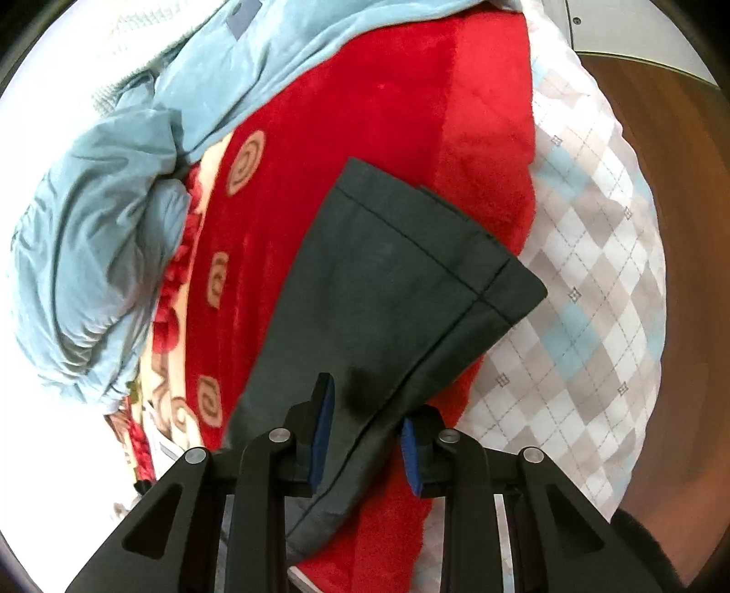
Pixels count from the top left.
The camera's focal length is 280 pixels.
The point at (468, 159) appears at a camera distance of 107mm.
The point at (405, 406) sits 99mm from the camera.
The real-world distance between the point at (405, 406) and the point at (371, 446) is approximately 23mm.
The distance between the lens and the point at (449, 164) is 111mm.
